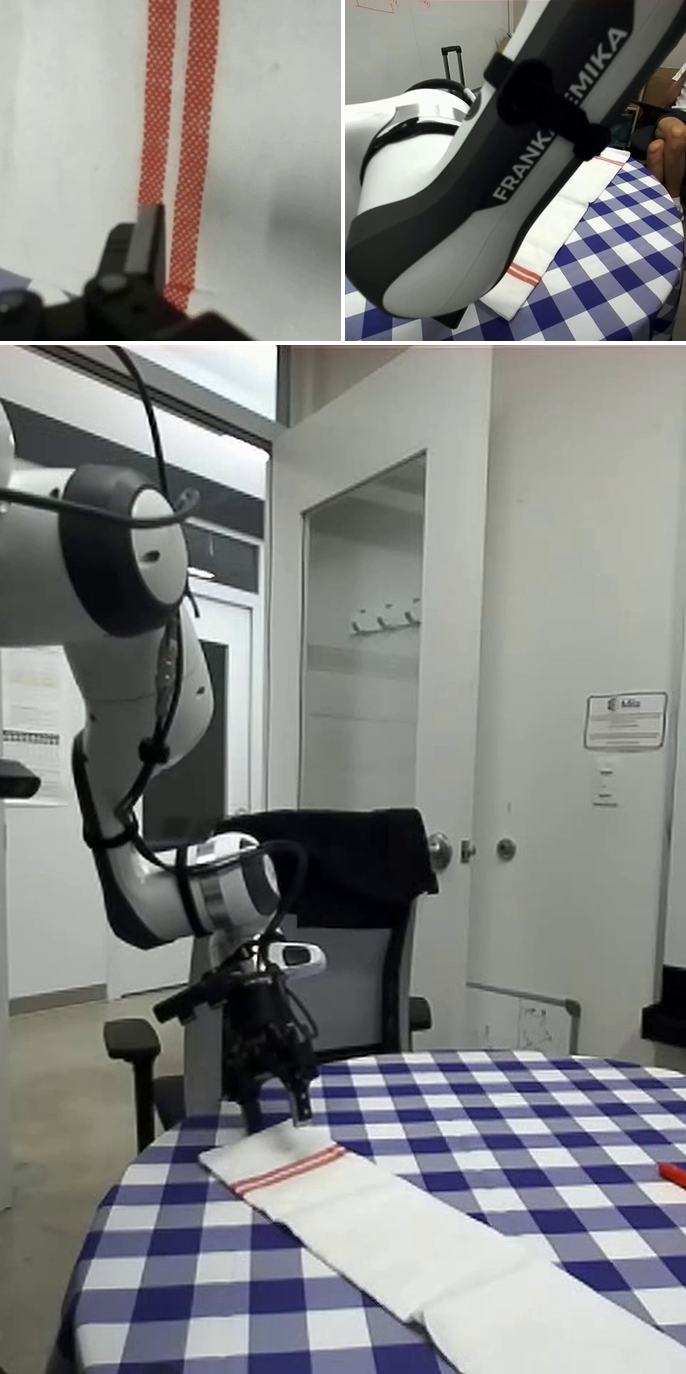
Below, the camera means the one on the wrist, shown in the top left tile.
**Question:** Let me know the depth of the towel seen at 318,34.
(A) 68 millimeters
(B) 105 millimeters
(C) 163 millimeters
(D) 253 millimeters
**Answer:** (C) 163 millimeters

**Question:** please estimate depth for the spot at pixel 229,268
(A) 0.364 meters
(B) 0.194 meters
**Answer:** (B) 0.194 meters

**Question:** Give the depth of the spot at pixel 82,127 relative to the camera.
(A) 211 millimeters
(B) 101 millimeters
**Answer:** (A) 211 millimeters

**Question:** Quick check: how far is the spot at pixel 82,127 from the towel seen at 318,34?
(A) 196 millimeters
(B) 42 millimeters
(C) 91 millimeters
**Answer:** (C) 91 millimeters

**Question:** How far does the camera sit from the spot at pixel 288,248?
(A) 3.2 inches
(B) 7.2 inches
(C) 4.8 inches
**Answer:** (B) 7.2 inches

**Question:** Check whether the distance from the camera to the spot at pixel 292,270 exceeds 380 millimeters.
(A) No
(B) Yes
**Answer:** (A) No

